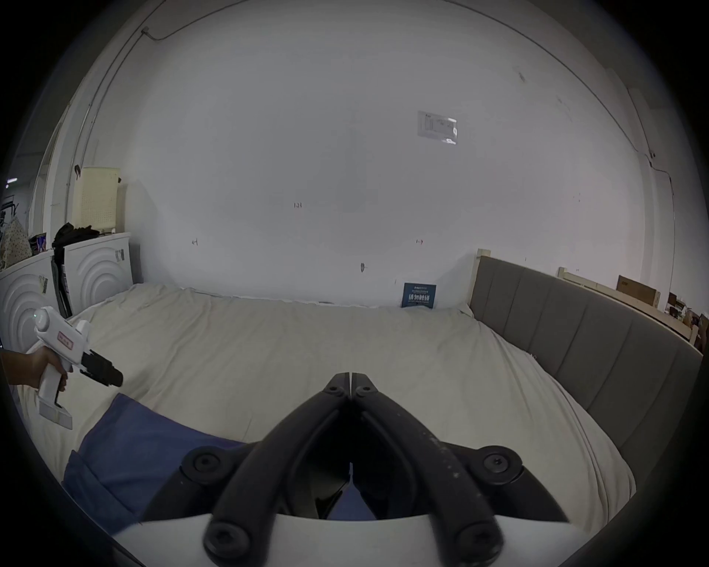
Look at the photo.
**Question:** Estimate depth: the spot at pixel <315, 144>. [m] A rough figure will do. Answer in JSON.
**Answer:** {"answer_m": 0.87}

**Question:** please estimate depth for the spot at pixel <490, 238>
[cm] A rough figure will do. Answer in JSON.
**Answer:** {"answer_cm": 100}

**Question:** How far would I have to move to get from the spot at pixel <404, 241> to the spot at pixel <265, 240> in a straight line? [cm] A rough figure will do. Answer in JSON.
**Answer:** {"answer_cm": 70}

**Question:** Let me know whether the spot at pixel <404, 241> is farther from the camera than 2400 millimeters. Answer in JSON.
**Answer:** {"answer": false}

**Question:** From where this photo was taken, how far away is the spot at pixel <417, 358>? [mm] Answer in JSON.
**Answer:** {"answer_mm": 576}

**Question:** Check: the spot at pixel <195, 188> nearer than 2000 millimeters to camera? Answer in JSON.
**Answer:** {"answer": true}

